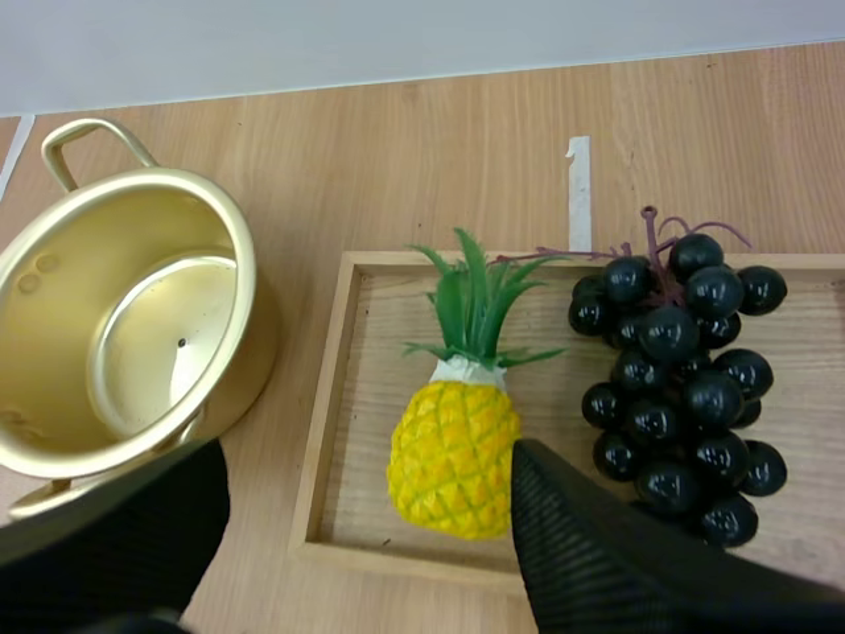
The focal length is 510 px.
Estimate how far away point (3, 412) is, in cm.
25.0
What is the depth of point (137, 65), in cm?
36.7
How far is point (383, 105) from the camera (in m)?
0.352
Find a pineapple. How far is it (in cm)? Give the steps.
Pixel: (456, 435)
Edge pixels: (458, 536), (491, 263)
Apparent span = √((491 − 458)² + (536 − 263)²) = 275 px
True span ≈ 11.3 cm
Depth = focal length × true span ÷ apparent span = 510 × 11.3 ÷ 275 = 21.0 cm
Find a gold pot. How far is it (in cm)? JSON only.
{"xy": [139, 311], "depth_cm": 32.7}
